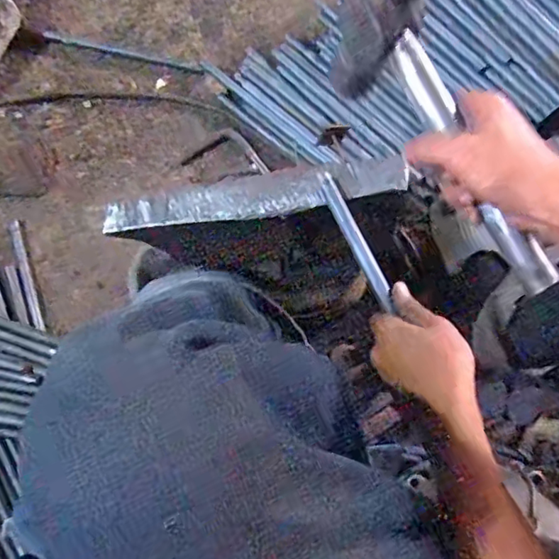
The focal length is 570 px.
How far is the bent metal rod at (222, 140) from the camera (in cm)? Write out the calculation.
Endpoints: (180, 162), (271, 170)
Real size ≈ 15.6 cm
Size in pixels = √((271 - 180)² + (170 - 162)²) = 91 px
Depth = focal length × real size / size in pixels = 570 × 15.6 / 91 = 97.7 cm
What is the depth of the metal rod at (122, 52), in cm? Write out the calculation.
Endpoints: (41, 35), (204, 72)
Real size ≈ 30.4 cm
Size in pixels = √((204 - 41)² + (72 - 35)²) = 167 px
Depth = focal length × real size / size in pixels = 570 × 30.4 / 167 = 103.8 cm
